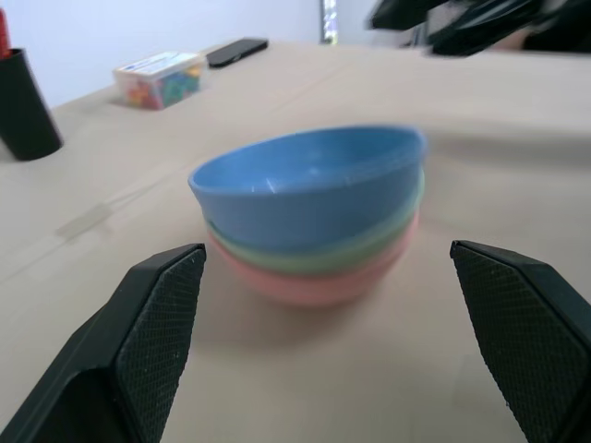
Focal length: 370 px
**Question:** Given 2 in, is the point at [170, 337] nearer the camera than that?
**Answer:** no

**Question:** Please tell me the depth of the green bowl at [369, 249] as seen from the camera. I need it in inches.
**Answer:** 7.5

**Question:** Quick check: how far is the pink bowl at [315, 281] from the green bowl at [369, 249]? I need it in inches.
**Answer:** 1.3

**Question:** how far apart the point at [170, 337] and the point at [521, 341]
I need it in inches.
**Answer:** 2.8

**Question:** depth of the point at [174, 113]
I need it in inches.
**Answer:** 21.9

